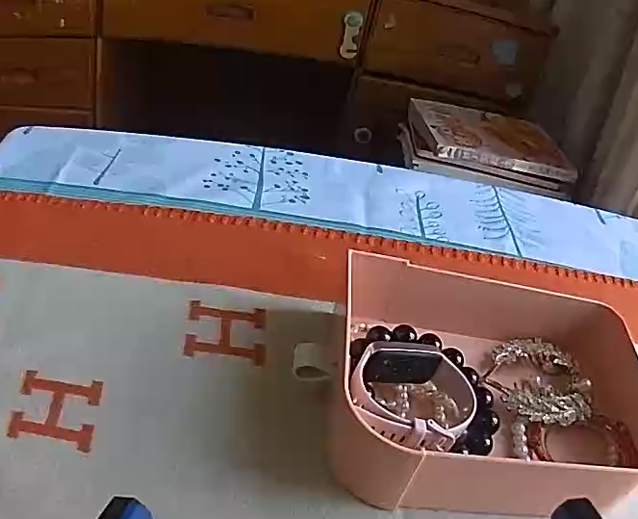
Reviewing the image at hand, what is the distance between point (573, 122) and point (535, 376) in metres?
0.78

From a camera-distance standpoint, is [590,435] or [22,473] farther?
[590,435]

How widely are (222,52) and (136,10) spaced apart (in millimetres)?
219

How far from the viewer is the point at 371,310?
35.1cm

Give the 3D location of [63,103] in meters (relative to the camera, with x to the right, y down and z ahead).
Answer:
(-0.519, -0.329, 1.109)

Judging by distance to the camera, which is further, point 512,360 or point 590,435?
point 512,360

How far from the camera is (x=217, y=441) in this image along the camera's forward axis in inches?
10.79

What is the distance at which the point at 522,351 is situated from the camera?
1.127 feet

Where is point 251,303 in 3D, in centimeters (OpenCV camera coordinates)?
(-4.0, 2.6, 35.3)

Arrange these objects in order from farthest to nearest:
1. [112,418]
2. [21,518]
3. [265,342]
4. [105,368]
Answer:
[265,342] > [105,368] > [112,418] > [21,518]

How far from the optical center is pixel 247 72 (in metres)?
1.19

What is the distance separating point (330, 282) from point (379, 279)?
5.1 cm

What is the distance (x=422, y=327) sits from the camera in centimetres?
35.7

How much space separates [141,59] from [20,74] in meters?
0.26

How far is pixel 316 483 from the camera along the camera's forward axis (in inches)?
10.39

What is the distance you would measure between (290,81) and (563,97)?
544 millimetres

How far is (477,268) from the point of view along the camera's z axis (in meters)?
0.42

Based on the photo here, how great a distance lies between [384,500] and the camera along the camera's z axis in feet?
0.83

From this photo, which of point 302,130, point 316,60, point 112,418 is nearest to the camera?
point 112,418

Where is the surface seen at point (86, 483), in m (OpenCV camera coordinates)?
(-0.108, 0.099, 0.242)

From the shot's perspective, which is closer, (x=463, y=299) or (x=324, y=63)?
(x=463, y=299)

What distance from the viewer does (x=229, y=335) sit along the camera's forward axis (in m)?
0.33

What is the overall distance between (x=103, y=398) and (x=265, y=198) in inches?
8.50
